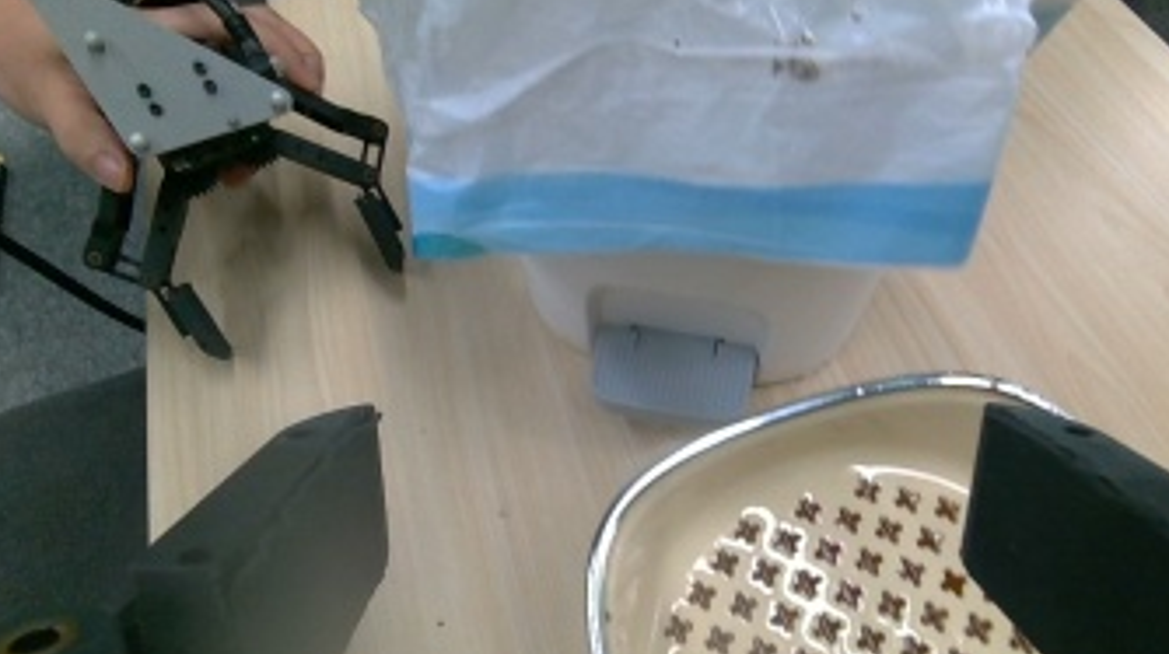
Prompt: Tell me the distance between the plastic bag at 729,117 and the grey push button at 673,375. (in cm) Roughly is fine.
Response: 16 cm

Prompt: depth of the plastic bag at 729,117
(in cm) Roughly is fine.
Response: 17 cm

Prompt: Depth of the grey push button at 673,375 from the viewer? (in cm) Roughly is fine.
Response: 32 cm

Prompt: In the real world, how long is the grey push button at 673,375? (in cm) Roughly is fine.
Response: 6 cm

